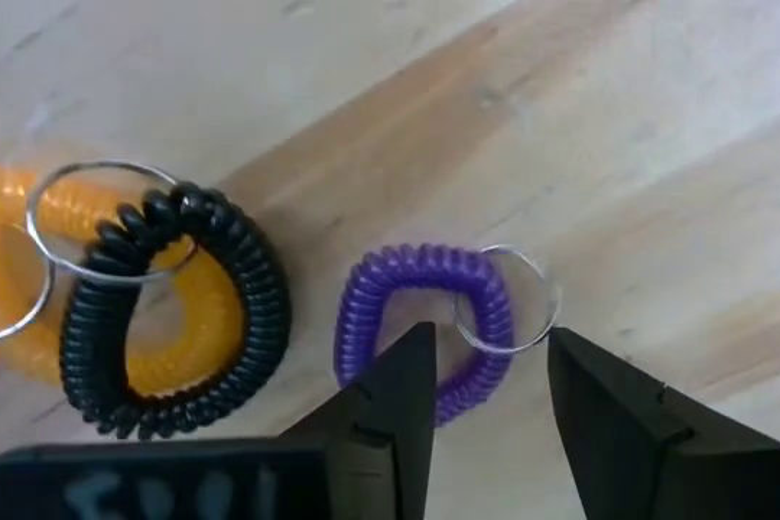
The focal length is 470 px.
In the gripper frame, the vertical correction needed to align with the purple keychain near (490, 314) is 10 mm up.
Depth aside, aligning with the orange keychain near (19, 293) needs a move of 98 mm left and 18 mm up.
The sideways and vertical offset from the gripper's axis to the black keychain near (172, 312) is 71 mm left and 11 mm up.
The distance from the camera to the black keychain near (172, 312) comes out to 100 mm.
